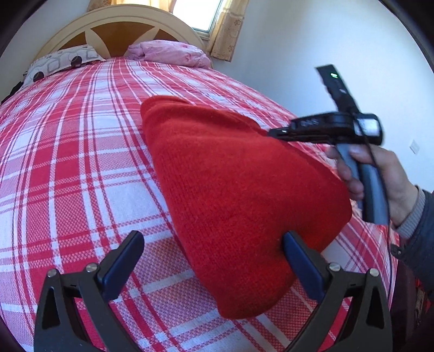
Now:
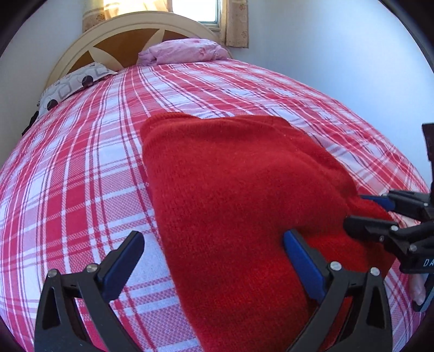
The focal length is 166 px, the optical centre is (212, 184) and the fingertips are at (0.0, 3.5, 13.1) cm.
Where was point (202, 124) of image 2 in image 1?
[197, 108]
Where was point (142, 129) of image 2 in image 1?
[142, 105]
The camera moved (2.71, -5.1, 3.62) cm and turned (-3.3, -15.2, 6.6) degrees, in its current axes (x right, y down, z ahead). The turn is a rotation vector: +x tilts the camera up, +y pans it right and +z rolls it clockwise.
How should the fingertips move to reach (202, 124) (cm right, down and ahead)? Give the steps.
Same point in image 1: (197, 108)
Lens distortion: too large to triangulate
Depth ≈ 16.3 cm
Right of the camera ≈ -1.0 cm
Down from the camera ≈ -6.3 cm
From the fingertips = (right, down, depth) − fingertips = (-1.0, -6.3, 16.3) − (0.0, 3.5, 13.1) = (-1.0, -9.8, 3.2) cm
Between the fingers? no
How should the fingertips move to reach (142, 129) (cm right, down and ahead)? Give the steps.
Same point in image 1: (142, 105)
Lens distortion: too large to triangulate
Depth ≈ 18.6 cm
Right of the camera ≈ -8.7 cm
Down from the camera ≈ -6.9 cm
From the fingertips = (right, down, depth) − fingertips = (-8.7, -6.9, 18.6) − (0.0, 3.5, 13.1) = (-8.7, -10.4, 5.5) cm
Between the fingers? no
